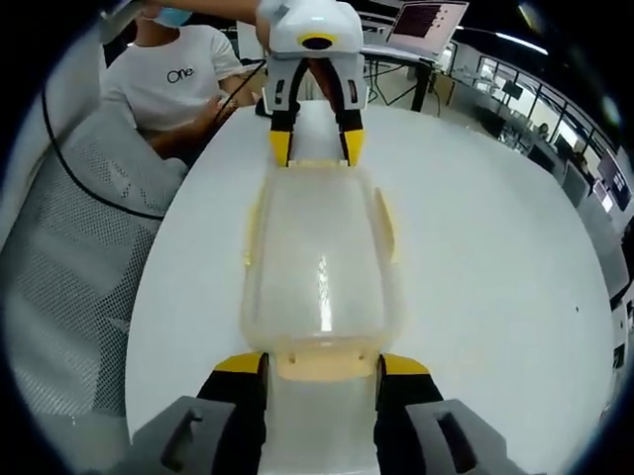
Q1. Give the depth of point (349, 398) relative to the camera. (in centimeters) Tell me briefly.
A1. Relative to the camera, point (349, 398) sits at a depth of 10.9 centimeters.

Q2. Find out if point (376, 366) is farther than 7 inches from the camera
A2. No.

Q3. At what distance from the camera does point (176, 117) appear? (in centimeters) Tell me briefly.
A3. In this image, the depth of point (176, 117) is roughly 42.0 centimeters.

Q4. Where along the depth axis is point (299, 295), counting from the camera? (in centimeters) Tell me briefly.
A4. The camera is separated from point (299, 295) by 14.4 centimeters.

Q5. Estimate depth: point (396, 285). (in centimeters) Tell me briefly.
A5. Measured from the camera, point (396, 285) is 15.0 centimeters away.

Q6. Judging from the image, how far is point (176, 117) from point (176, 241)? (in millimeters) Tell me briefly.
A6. The Euclidean distance from point (176, 117) to point (176, 241) measures 556 millimeters.

